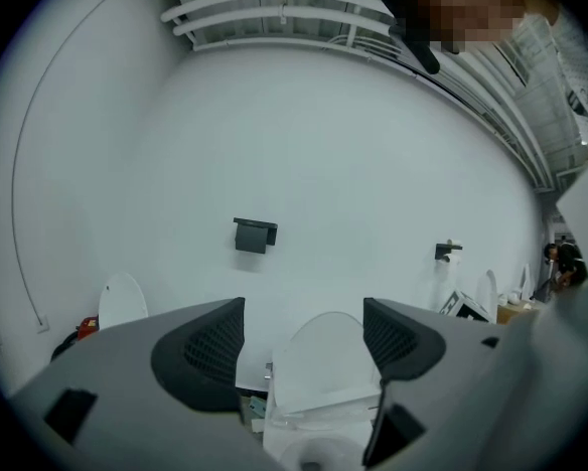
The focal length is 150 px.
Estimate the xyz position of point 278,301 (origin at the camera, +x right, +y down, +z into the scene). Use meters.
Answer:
(-0.077, 0.320, 0.708)

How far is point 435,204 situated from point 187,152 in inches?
59.58

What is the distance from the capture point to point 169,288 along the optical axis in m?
0.699

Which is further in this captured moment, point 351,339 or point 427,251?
point 427,251

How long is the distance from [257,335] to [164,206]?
851mm

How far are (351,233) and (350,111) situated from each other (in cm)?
74.0

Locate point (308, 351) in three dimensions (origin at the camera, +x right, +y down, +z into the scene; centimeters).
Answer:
(4.3, 37.7, 42.6)

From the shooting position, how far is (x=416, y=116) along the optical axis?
28.32 inches

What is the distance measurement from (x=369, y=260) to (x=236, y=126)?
3.330 ft

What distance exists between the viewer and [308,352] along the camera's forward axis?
1.396 ft

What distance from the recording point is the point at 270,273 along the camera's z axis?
0.709 meters

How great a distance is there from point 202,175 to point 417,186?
1.209m

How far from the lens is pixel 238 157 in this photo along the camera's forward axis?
2.314 feet

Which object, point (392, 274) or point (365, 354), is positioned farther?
point (392, 274)

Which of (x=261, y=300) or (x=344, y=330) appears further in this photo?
(x=261, y=300)

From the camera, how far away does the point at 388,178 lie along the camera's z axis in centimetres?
71.4

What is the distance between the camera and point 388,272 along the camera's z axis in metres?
0.714

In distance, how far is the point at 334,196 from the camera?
2.332ft

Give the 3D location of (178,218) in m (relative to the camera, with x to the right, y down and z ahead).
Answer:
(-0.610, -0.082, 0.700)

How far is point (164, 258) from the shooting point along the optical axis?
2.290 ft

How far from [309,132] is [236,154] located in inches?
15.97
